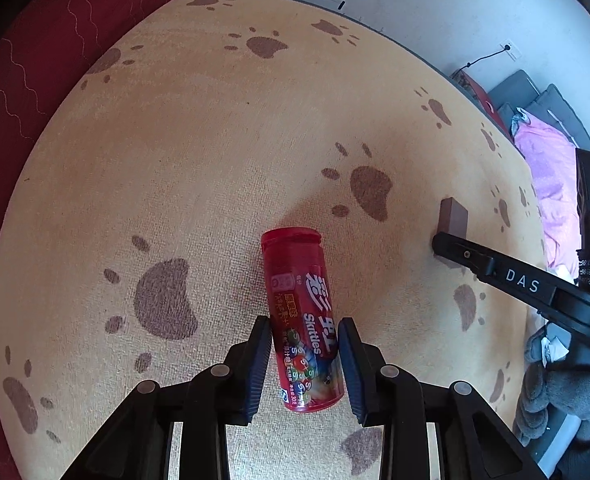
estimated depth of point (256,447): 11.0 centimeters.
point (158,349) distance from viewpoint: 11.0 centimeters.
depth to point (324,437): 12.3 centimeters.
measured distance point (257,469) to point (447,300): 19.5 centimeters.
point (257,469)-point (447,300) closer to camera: Point (257,469).
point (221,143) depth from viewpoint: 15.0 centimeters.
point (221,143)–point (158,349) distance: 12.8 centimeters.
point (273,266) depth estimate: 11.1 centimeters.
